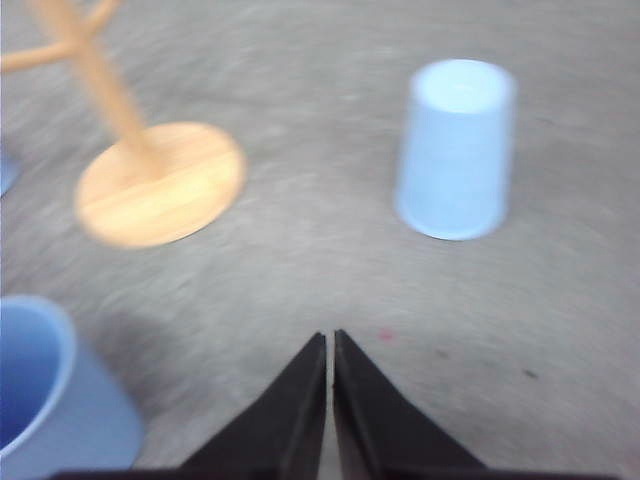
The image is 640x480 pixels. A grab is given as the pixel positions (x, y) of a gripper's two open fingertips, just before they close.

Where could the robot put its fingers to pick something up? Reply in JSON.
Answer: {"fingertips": [[393, 126], [524, 135]]}

